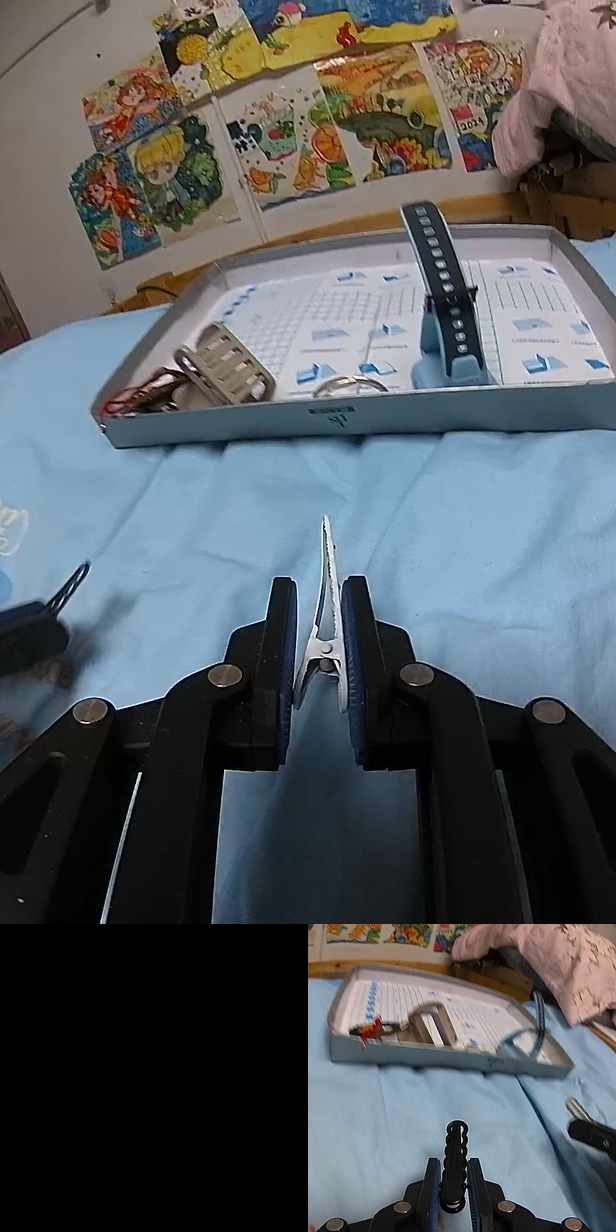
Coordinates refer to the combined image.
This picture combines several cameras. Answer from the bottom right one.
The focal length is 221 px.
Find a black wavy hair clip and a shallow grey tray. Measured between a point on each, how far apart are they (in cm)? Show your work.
Black wavy hair clip: at (455, 1146), depth ≈ 12.3 cm
Shallow grey tray: at (442, 1056), depth ≈ 23.0 cm
Difference across the image ≈ 7.8 cm
Depth difference = 23.0 - 12.3 = 10.7 cm
Distance = √(difference across the image² + depth difference²) = √(7.8² + 10.7²) = 13.2 cm
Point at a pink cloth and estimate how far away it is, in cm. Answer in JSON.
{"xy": [564, 960], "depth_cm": 43.5}
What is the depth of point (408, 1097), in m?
0.204
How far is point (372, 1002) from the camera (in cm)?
28.4
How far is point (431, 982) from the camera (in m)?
0.385
